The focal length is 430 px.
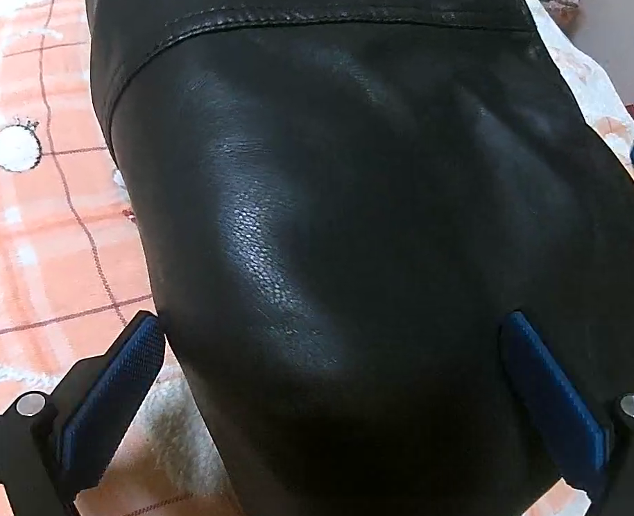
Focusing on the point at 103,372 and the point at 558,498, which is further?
the point at 558,498

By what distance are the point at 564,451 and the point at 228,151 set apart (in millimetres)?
102

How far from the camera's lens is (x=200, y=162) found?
9.8 cm

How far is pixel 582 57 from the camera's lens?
410mm

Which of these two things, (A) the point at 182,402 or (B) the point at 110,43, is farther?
(A) the point at 182,402

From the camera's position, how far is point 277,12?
11.4 cm

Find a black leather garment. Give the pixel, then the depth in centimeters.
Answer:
(343,187), 10.2 centimeters

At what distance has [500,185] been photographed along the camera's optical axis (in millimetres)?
122

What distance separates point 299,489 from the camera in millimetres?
92

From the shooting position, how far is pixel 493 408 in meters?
0.100

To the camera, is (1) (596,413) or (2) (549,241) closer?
(1) (596,413)

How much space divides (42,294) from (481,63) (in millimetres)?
193

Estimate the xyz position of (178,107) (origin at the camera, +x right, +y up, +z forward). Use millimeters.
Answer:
(-36, 38, 101)

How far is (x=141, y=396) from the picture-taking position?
0.101m

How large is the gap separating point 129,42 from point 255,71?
0.147 ft

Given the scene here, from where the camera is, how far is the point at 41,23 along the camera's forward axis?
19.4cm

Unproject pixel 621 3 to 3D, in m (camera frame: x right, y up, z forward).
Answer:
(1.193, 0.942, 1.122)

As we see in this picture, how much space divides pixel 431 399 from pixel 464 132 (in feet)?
0.263
